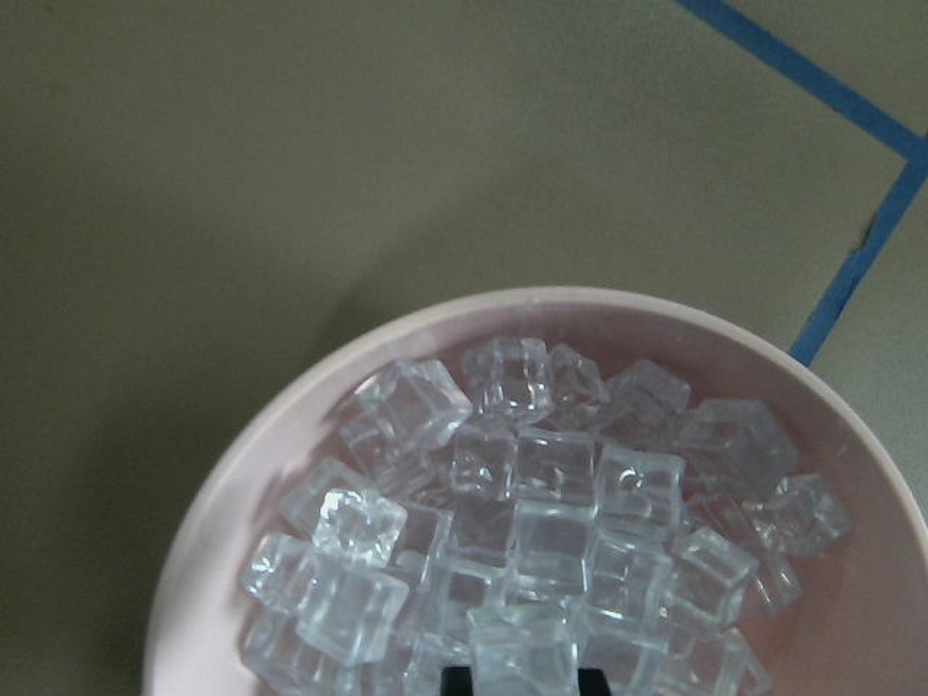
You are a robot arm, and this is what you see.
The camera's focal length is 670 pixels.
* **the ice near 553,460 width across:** 2.3 centimeters
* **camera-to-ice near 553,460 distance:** 20.2 centimeters
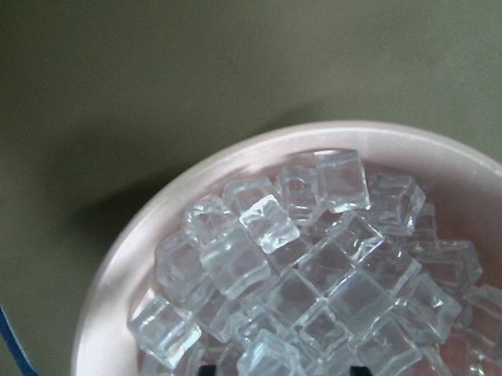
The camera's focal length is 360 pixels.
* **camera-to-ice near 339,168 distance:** 16.5 centimeters
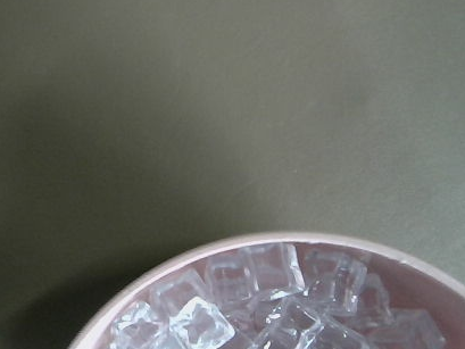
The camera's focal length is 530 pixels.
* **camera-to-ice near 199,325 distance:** 22.8 centimeters
